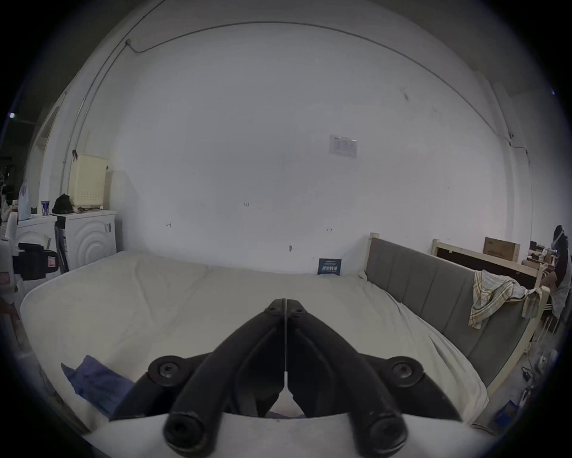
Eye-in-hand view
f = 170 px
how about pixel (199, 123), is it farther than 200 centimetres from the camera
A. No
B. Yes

A. No

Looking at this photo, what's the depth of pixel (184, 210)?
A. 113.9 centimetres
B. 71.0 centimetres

A. 113.9 centimetres

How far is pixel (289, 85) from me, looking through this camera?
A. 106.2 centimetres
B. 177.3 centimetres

A. 106.2 centimetres

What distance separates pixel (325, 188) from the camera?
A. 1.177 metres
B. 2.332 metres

A. 1.177 metres

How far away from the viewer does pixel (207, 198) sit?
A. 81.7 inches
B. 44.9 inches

B. 44.9 inches

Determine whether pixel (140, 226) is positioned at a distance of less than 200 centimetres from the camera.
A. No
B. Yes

B. Yes

